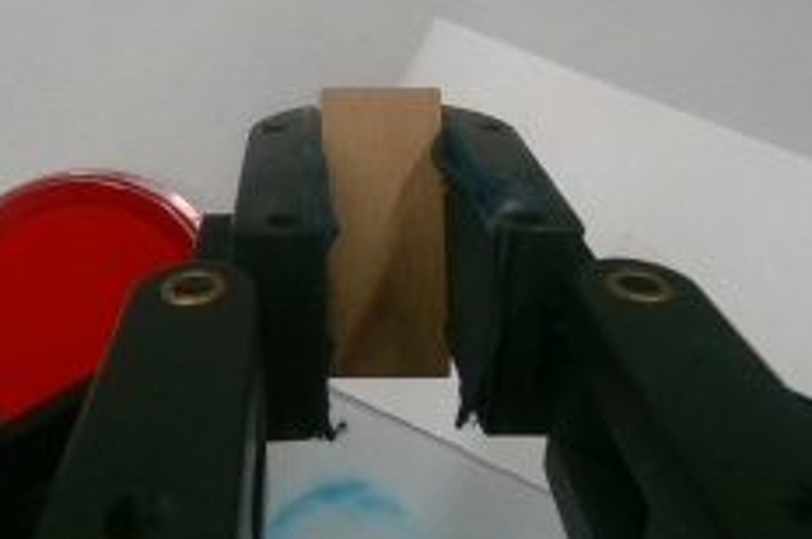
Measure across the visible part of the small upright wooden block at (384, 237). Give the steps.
Actual size ≈ 3.8 cm
Edges: (379, 90), (390, 377)
Apparent size = √((390 − 379)² + (377 − 90)²) = 287 px
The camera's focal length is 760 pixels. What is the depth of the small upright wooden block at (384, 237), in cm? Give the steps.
Distance = focal length × actual size / apparent size = 760 × 3.8 / 287 = 10.1 cm
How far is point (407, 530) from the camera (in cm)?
16.5
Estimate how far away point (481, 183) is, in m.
0.09
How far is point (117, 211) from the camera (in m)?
0.18
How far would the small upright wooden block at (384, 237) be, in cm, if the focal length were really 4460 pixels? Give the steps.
Distance = focal length × actual size / apparent size = 4460 × 3.8 / 287 = 59.1 cm
